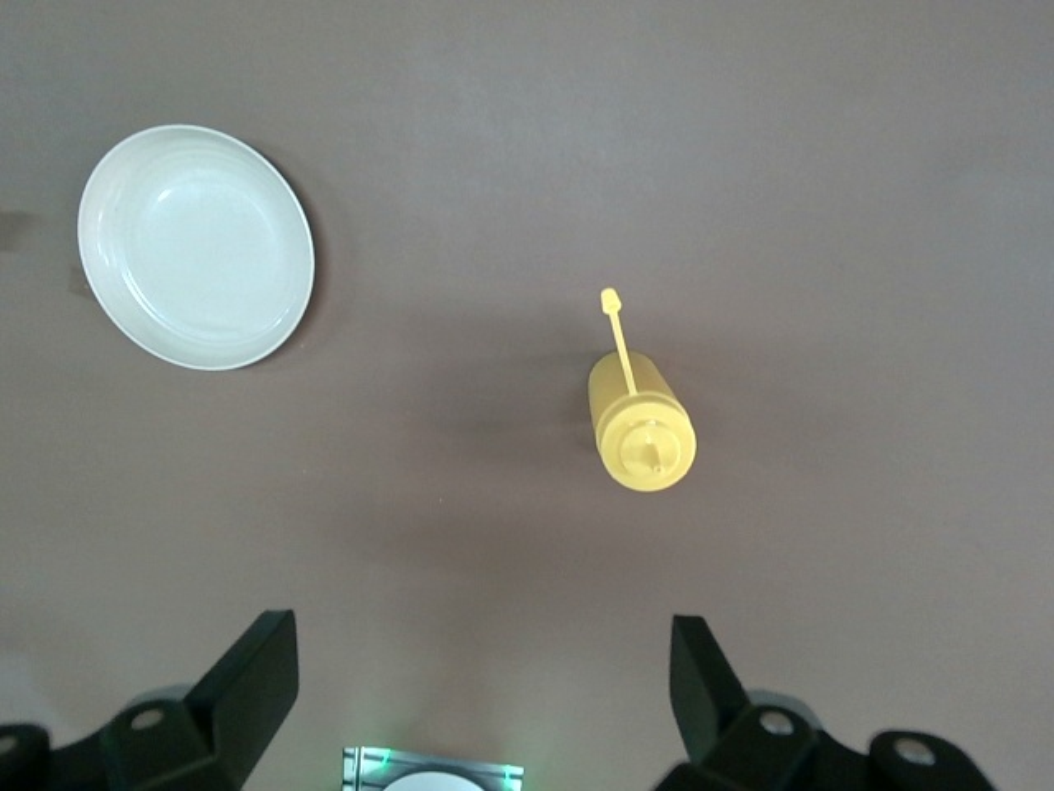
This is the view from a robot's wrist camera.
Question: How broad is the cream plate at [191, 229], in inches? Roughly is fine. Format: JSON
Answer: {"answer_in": 8}

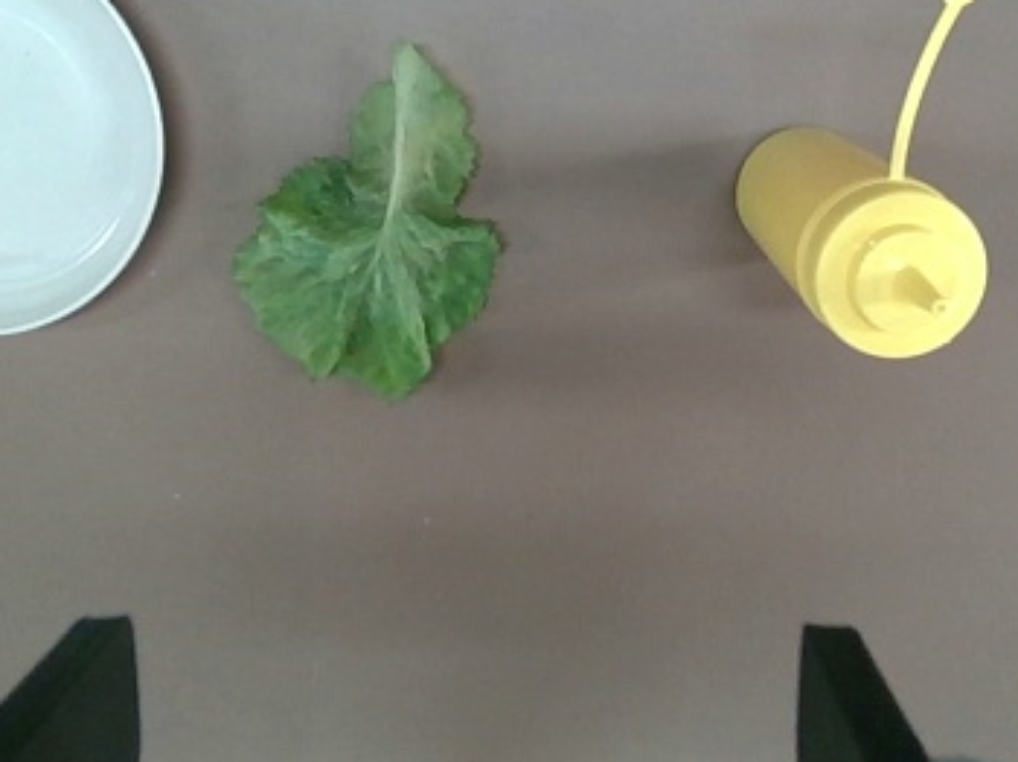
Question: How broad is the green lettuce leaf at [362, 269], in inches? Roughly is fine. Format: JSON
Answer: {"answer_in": 6}

